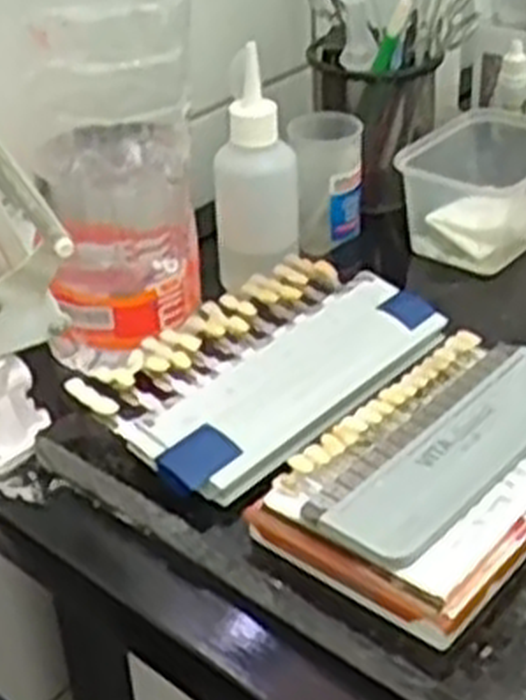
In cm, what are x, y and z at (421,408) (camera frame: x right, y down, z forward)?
(7.0, 2.6, 47.5)

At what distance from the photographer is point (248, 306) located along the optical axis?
54.7 cm

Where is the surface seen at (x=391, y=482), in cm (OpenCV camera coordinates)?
(5.1, 5.2, 42.9)

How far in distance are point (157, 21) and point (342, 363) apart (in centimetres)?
18.6

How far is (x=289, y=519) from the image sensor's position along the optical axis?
42.7 cm

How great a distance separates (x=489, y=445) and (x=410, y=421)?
0.038m

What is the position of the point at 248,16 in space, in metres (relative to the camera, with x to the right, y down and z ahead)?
(-0.011, -0.251, 0.797)

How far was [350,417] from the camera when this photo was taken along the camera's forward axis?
0.458m

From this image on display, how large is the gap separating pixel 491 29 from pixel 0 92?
40.4 cm

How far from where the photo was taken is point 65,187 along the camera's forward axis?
0.538m

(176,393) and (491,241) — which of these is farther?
(491,241)

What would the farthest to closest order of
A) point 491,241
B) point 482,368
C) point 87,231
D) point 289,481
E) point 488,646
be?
point 491,241, point 87,231, point 482,368, point 289,481, point 488,646

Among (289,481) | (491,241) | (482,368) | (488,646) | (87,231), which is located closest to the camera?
(488,646)

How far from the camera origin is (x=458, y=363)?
1.631 feet

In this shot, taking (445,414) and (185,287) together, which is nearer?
(445,414)

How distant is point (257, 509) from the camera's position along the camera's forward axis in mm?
438

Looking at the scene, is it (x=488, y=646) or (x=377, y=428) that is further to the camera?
(x=377, y=428)

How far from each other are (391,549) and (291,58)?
1.592ft

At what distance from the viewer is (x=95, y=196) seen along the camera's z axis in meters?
0.541

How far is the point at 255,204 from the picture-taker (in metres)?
0.597

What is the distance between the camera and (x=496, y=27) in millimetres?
807

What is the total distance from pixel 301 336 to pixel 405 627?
0.177 meters

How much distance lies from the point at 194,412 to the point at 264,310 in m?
0.087
